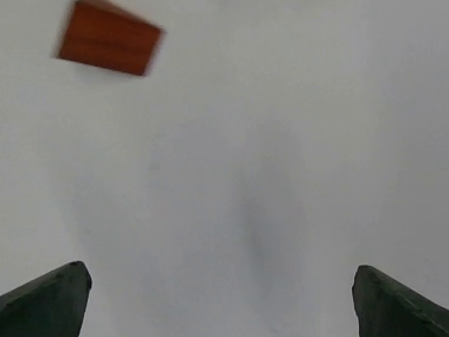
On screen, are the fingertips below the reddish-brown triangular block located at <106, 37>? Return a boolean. True
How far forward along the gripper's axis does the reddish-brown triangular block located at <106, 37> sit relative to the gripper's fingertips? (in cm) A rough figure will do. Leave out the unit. 14
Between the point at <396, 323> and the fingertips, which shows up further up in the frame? The fingertips
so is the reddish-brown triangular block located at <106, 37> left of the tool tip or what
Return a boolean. True
